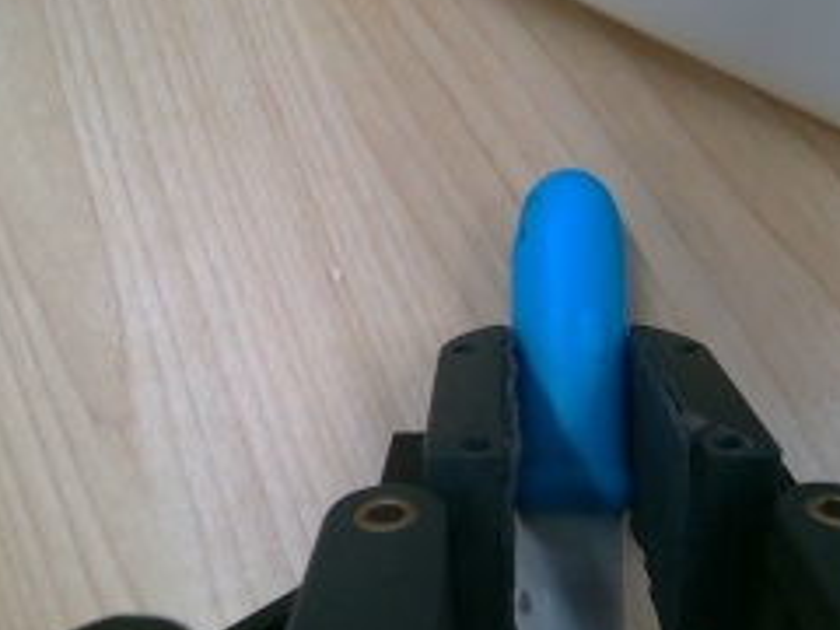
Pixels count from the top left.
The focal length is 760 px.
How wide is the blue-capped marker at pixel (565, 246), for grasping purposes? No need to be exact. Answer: 13 millimeters
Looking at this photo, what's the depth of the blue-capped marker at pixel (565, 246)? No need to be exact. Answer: 94 millimeters
